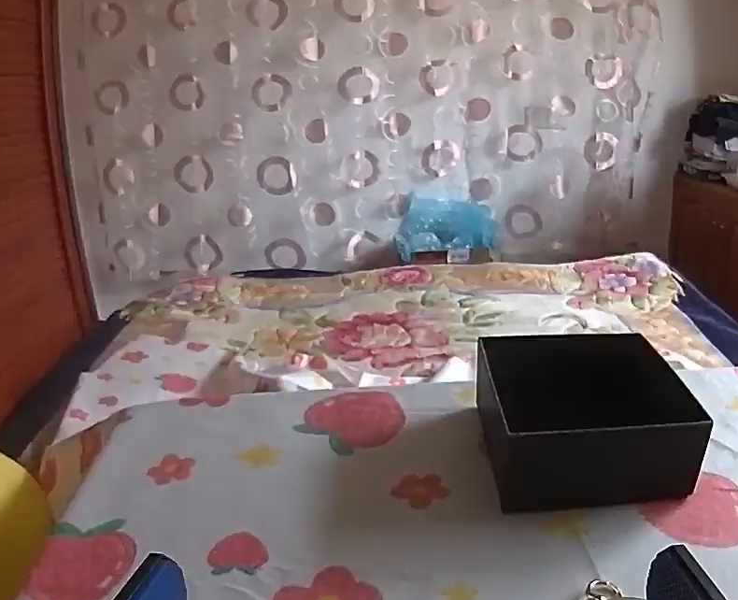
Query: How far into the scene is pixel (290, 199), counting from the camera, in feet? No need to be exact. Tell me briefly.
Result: Estimated at 7 feet.
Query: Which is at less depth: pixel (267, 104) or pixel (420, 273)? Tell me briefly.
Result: pixel (420, 273)
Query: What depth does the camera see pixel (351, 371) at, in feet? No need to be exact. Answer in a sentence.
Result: It's about 3 feet away.
